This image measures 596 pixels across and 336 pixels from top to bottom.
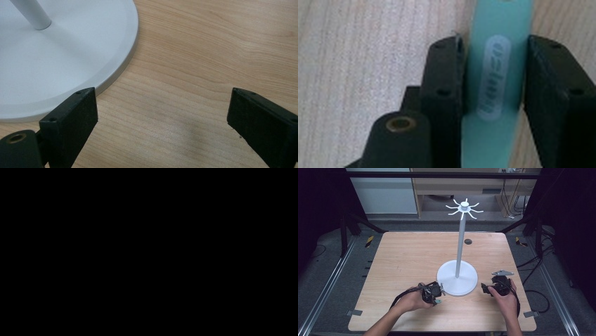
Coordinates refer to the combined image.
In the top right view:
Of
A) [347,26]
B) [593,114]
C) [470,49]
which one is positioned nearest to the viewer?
[593,114]

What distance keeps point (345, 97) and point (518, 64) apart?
5.7 cm

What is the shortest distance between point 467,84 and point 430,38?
0.024 meters

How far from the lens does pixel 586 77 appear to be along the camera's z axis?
7.4cm

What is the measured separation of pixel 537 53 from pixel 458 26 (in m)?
0.028

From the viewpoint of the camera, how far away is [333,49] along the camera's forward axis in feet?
0.371

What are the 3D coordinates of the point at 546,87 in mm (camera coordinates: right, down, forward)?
(22, 1, 78)

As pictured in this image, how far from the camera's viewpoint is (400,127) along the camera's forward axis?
7.3 cm

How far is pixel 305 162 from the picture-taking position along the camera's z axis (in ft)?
0.403

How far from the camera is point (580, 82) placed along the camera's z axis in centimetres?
7.2

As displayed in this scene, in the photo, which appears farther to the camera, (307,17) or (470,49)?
(307,17)

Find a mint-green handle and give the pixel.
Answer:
[496,97]

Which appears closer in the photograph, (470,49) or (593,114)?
(593,114)

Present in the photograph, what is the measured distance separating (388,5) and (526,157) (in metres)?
0.060

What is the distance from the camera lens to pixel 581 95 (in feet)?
0.227

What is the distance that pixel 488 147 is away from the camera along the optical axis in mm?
96

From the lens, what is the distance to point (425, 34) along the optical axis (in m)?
0.109

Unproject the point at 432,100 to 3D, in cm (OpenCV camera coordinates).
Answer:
(-0.3, 0.3, 7.4)
